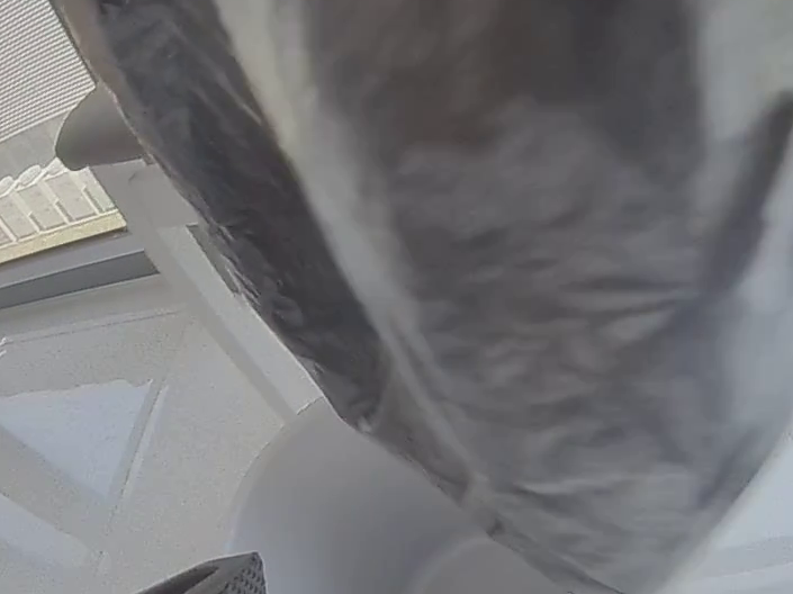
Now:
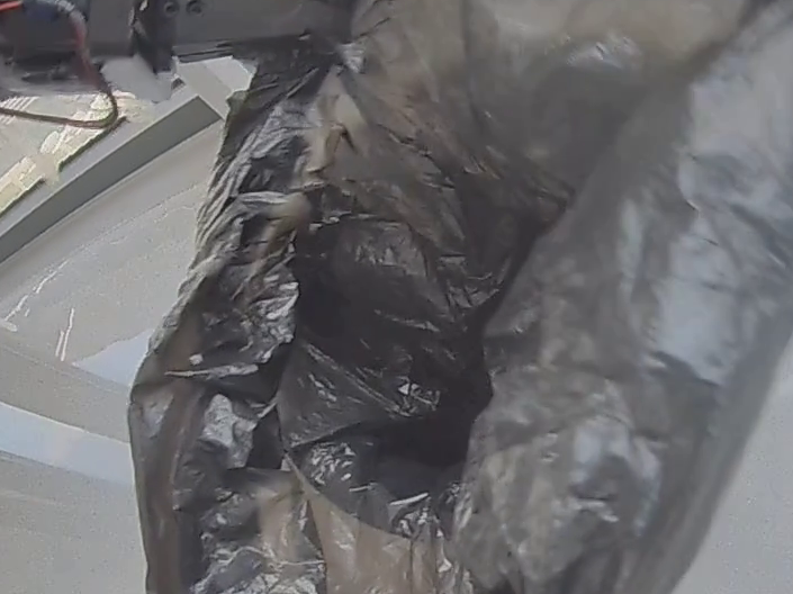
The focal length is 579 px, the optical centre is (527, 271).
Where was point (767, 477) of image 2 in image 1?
out of view
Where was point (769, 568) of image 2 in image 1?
out of view
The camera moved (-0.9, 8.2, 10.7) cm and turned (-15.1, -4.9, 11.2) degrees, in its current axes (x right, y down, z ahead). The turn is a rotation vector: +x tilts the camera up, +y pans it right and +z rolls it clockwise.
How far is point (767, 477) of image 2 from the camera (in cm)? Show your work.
Same point in image 1: out of view, so can't triangulate
Depth by eye: about 36.2 cm
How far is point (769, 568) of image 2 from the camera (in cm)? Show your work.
Same point in image 1: out of view, so can't triangulate
Depth by eye: about 33.3 cm
